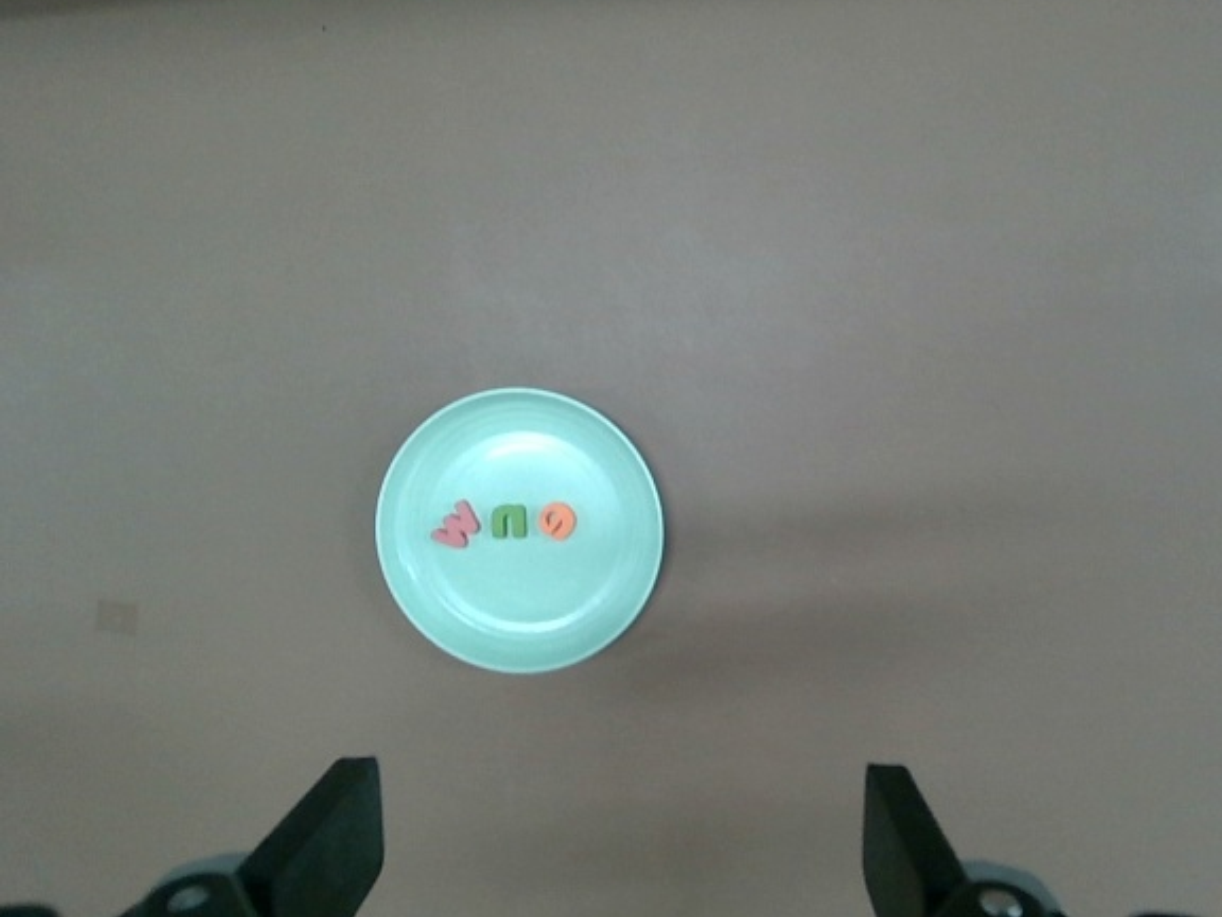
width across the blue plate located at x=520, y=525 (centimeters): 19.8
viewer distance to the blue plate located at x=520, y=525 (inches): 23.0
